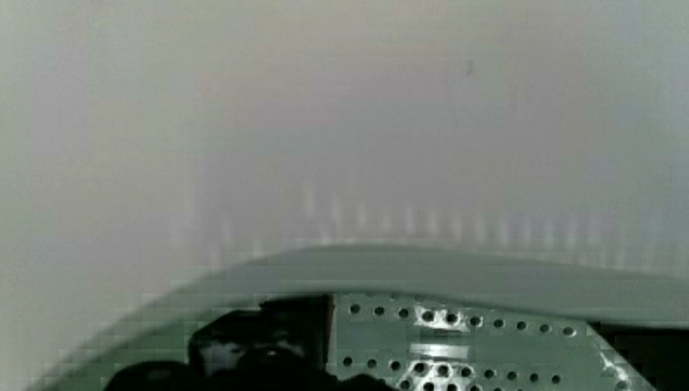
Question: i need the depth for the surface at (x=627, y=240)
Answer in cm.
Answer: 18.3

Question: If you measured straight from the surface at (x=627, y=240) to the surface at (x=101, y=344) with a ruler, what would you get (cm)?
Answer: 18.6

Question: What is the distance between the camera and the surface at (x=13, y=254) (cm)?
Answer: 19.3

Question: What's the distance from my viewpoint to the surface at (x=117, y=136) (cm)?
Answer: 19.2

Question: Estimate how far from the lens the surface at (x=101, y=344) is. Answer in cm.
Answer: 19.1

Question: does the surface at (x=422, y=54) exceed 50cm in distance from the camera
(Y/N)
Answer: N

